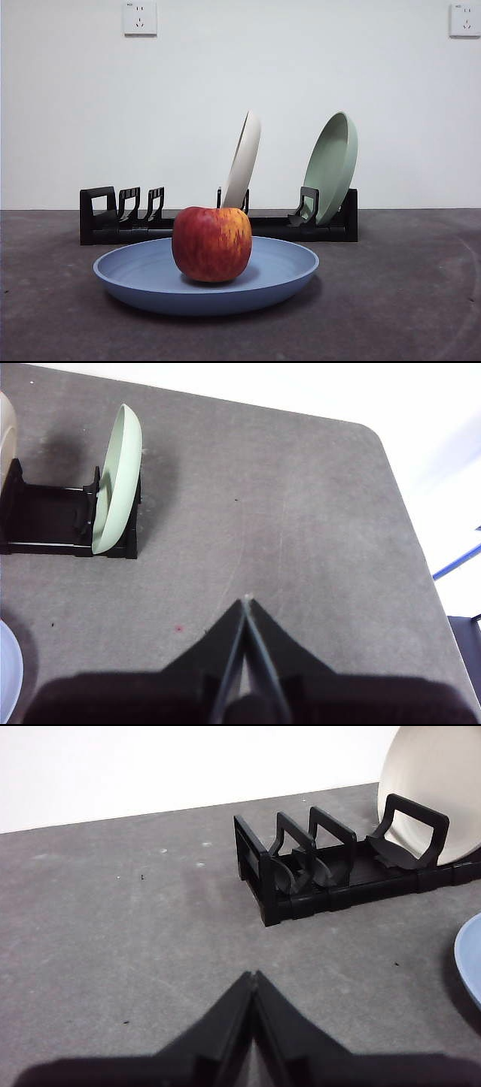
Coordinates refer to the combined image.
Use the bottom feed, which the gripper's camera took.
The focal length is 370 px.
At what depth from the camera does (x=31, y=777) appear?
2.195ft

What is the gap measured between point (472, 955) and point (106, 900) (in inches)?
14.87

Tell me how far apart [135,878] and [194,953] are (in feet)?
0.634

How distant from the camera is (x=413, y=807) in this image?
0.411 m

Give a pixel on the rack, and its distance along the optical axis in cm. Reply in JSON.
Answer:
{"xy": [311, 870], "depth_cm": 38.2}

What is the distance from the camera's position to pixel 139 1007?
0.973 feet

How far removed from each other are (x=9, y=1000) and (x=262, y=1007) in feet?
0.976

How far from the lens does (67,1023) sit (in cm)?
28.9

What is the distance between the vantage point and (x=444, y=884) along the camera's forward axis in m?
0.399

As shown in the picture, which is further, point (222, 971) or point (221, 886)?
point (221, 886)

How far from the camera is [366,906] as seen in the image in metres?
0.384

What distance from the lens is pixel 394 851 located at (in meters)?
0.437

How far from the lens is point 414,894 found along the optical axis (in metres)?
0.394

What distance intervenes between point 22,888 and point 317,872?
0.375m

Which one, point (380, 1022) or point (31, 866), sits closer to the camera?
point (380, 1022)

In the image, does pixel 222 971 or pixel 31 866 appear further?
pixel 31 866

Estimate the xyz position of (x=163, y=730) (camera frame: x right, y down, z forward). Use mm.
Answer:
(-134, -310, 667)

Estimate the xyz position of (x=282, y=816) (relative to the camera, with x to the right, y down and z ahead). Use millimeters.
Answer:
(48, -103, 422)
